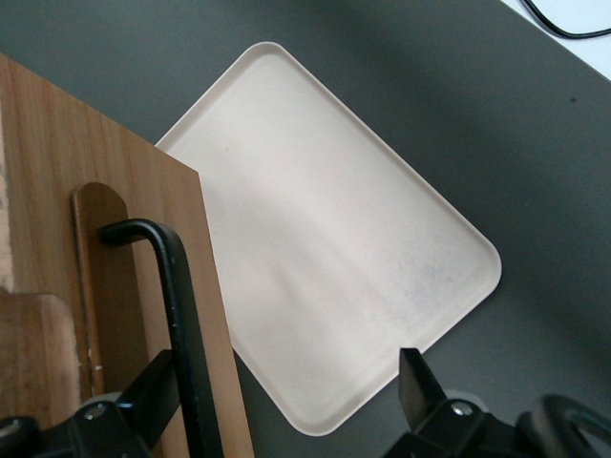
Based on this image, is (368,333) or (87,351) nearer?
(87,351)

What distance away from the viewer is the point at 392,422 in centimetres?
36.2

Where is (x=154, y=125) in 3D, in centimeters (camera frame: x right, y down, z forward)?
(-20.1, -13.4, 47.2)

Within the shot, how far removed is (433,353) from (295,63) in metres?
0.355

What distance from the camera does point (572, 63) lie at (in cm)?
36.1

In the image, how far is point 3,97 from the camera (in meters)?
0.138

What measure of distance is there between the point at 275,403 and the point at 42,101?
34.3 centimetres

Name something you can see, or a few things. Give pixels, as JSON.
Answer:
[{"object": "black wire handle", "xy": [181, 315]}]

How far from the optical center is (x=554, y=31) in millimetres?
377

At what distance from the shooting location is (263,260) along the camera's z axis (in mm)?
414

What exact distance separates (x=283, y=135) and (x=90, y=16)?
35.4 cm

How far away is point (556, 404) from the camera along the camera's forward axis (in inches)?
3.64

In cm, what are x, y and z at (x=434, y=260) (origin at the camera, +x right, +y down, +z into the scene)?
(12.6, 3.2, 37.1)

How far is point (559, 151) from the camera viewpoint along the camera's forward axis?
355mm

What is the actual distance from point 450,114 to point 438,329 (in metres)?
0.221

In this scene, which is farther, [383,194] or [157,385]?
[383,194]

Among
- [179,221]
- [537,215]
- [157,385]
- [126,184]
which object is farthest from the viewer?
[537,215]

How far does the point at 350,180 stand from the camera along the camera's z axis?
1.318 ft
